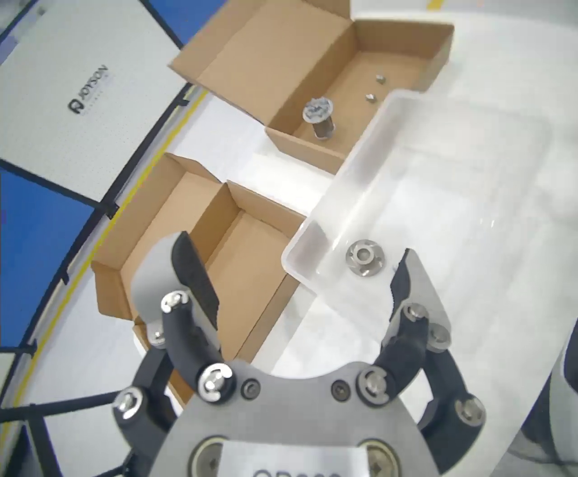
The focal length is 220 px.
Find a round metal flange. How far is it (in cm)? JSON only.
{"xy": [365, 257], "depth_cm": 31.3}
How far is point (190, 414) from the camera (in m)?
0.06
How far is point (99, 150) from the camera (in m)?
1.37
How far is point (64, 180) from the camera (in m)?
1.28
